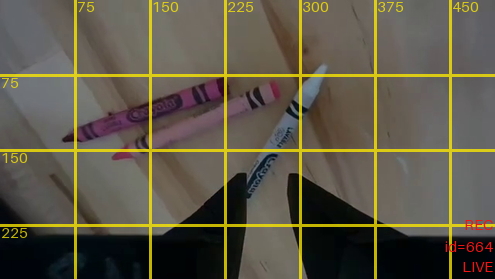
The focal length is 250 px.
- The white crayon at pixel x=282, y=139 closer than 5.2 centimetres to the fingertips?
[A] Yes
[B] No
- A
